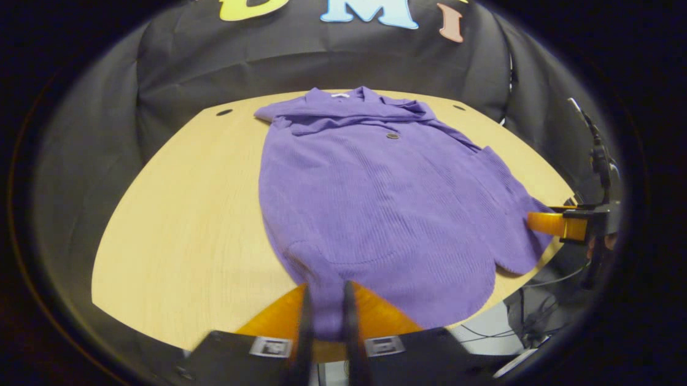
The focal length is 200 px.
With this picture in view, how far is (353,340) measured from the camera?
0.227 feet

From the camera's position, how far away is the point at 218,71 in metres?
0.551

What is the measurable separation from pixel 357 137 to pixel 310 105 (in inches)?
5.51

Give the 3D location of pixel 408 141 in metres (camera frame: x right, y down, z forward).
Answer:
(0.118, -0.106, 0.330)

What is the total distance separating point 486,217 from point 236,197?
31.8cm

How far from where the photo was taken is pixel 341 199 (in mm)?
217

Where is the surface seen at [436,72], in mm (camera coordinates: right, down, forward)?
(439, -630, 663)

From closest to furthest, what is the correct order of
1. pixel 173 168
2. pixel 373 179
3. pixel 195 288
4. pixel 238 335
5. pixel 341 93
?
pixel 238 335
pixel 195 288
pixel 373 179
pixel 173 168
pixel 341 93

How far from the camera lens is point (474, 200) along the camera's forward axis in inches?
8.59

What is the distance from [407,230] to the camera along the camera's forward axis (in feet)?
0.592

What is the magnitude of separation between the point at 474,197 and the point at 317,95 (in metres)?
0.516

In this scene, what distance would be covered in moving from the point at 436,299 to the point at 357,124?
1.166ft

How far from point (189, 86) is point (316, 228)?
97.1 cm

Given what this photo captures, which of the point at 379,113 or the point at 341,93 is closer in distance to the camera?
the point at 379,113

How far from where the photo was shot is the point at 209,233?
18.1 centimetres

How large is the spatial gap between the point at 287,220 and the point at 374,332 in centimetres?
14.6

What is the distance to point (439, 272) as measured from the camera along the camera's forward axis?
0.145m

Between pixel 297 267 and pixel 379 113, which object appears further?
pixel 379 113

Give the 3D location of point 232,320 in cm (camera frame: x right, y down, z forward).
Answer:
(-9.1, 12.1, 11.2)

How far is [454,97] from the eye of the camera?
76.0 cm

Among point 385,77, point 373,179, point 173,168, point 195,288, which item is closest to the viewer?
point 195,288

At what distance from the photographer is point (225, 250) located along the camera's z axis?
6.56 inches

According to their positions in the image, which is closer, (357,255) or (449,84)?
(357,255)
